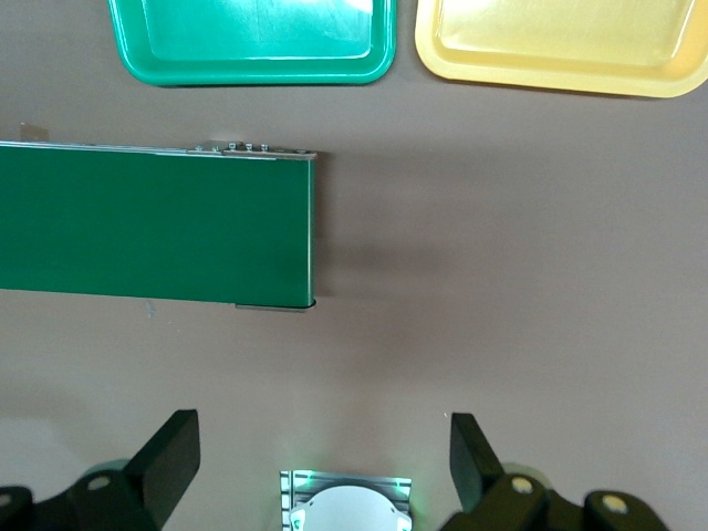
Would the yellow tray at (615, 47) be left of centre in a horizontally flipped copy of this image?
Yes.
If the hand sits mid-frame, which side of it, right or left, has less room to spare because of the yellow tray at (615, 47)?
Right.
